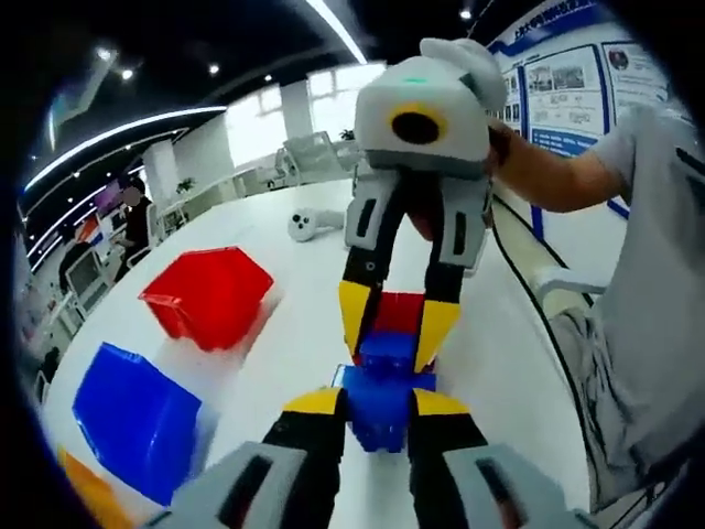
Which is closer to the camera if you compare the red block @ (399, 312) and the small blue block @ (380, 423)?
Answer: small blue block
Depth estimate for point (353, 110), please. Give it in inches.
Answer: 141.1
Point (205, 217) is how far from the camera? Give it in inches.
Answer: 31.9
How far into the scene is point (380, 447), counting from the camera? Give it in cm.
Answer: 12.4
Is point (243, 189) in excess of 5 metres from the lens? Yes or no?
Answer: No
